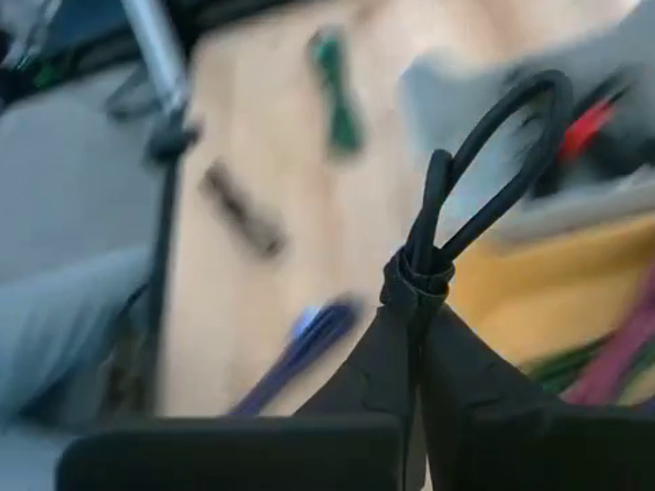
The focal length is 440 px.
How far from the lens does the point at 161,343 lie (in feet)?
1.132

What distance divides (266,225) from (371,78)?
0.173 metres

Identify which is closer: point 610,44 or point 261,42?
point 610,44

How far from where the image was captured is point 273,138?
0.416 metres

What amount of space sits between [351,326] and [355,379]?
0.233m

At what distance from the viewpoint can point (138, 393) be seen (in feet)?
1.049

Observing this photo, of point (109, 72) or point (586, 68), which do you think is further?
point (109, 72)

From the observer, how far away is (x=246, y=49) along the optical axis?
1.637 ft

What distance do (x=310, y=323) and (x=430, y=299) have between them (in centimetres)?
21.2

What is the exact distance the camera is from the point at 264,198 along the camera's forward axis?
383 mm

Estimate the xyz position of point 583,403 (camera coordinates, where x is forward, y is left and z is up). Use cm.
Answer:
(19.7, -12.1, -7.4)

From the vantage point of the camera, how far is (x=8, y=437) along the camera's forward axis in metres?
0.609

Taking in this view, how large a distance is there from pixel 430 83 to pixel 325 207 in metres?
0.123

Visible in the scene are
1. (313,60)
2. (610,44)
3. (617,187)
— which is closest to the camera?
(617,187)

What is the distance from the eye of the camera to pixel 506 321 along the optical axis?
0.862ft

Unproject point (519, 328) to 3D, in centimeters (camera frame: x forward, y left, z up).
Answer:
(25.9, -11.7, -5.0)

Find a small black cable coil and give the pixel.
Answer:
[479, 177]

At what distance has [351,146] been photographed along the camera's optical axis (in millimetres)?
377
